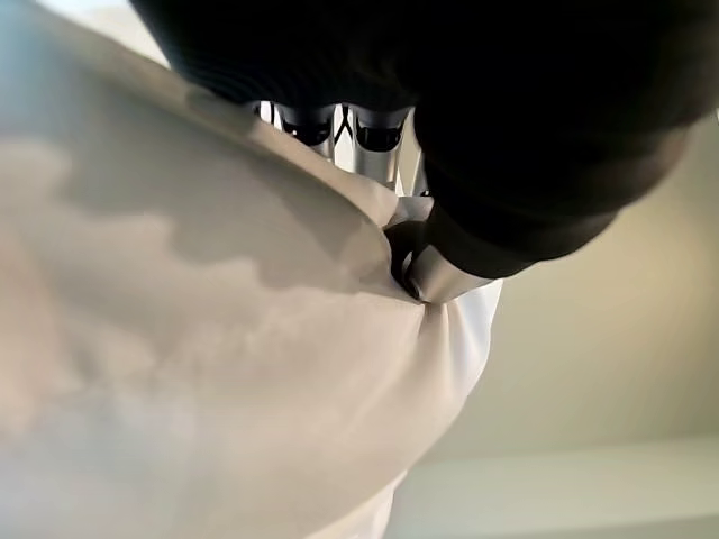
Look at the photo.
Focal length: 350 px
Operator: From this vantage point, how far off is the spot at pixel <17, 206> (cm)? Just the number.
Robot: 11.3
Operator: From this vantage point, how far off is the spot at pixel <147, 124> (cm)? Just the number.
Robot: 11.8
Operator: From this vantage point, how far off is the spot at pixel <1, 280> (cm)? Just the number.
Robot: 11.0
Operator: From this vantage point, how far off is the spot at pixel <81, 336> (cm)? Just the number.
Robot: 11.5
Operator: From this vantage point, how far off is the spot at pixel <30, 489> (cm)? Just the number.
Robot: 10.6
